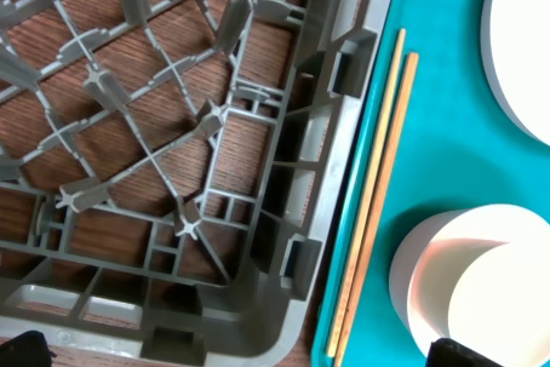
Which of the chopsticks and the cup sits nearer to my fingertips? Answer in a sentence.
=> The fingertips lie closer to one of the chopsticks and the cup: the cup.
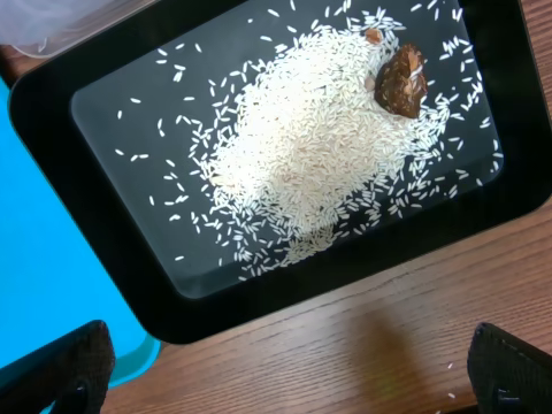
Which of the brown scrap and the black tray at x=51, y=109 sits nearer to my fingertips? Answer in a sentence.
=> The fingertips lie closer to one of the brown scrap and the black tray: the brown scrap.
